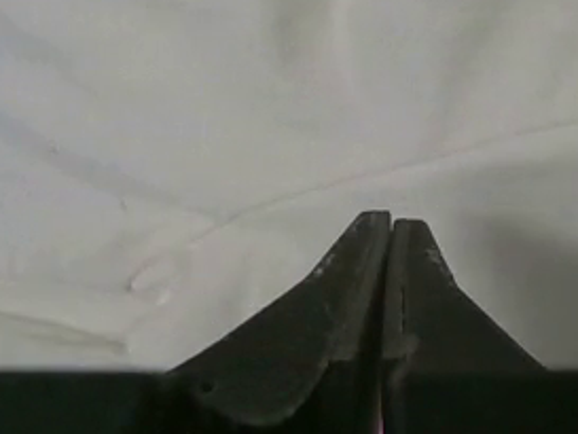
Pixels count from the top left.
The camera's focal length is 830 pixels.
### Give me the depth of the point at (51, 32). (in meters) Reply in plain English.
0.263 m or so.

### Let me know the depth of the point at (13, 301). (in meters) Reply in plain English.
Around 0.312 m.

### The point at (547, 217) is how far from the camera (meters)? Reply in plain English.
Estimated at 0.166 m.

### Estimate how far from the lens the point at (47, 356) is. (in meters) Reply in plain English.
Approximately 0.307 m.

### Based on this photo, what's the distance between the point at (267, 11) and the point at (13, 301) (meters)? Reply in plain English.
Roughly 0.161 m in a straight line.

### depth of the point at (123, 229)
(in meters) Reply in plain English.
0.259 m.

